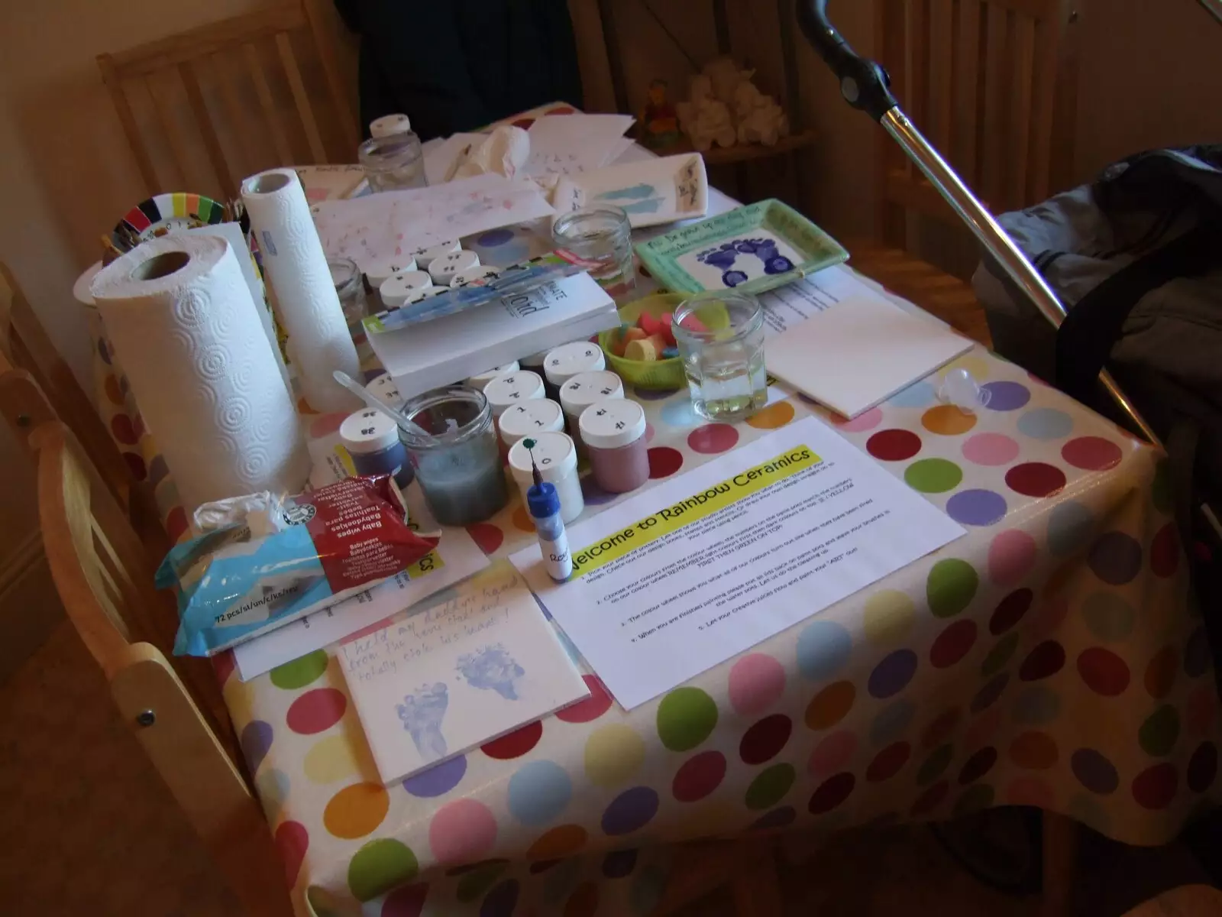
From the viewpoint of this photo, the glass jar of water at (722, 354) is 126.3 centimeters away.
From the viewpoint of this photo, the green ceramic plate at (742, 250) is 146.7 centimeters away.
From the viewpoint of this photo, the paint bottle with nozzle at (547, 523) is 111.4 centimeters away.
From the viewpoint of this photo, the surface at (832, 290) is 139.7 centimeters away.
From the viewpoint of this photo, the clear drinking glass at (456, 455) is 118.9 centimeters away.
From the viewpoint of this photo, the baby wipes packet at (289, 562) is 115.4 centimeters away.
